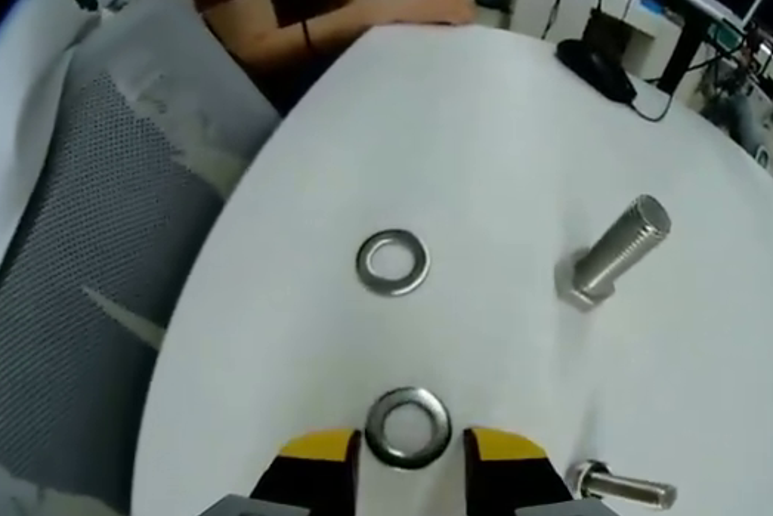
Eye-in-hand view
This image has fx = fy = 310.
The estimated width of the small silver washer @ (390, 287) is 3.6 centimetres.
